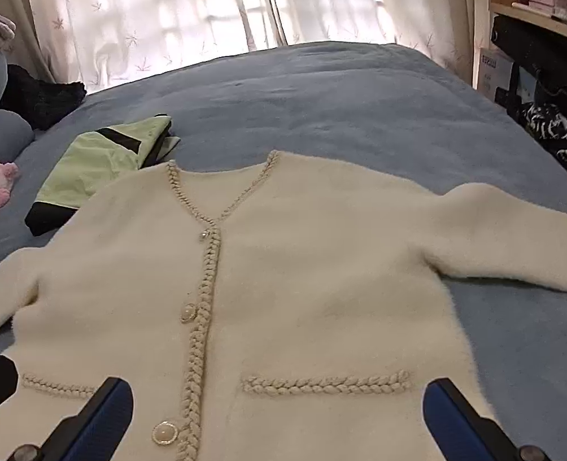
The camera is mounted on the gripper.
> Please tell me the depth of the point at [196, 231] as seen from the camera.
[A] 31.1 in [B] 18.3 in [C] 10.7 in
B
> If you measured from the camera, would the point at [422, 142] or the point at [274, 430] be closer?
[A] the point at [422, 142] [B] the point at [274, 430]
B
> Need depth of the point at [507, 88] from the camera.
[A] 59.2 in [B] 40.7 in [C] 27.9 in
B
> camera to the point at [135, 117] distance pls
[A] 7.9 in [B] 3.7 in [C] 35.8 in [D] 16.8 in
C
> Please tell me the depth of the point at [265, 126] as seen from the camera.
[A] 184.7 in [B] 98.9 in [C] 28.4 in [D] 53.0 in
C
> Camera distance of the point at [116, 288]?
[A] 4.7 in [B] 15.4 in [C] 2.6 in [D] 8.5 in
B
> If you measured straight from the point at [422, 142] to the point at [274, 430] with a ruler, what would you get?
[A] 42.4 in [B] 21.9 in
B
